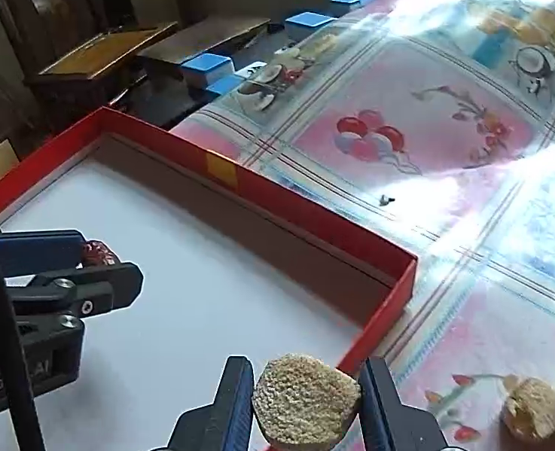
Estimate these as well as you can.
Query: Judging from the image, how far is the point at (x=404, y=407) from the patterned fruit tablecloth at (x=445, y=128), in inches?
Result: 9 in
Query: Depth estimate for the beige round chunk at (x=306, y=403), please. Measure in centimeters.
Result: 11 cm
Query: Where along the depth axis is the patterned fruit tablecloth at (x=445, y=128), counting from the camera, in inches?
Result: 12 in
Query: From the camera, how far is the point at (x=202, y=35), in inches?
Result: 53 in
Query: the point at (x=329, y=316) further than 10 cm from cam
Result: yes
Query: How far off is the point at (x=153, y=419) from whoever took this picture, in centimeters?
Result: 18 cm
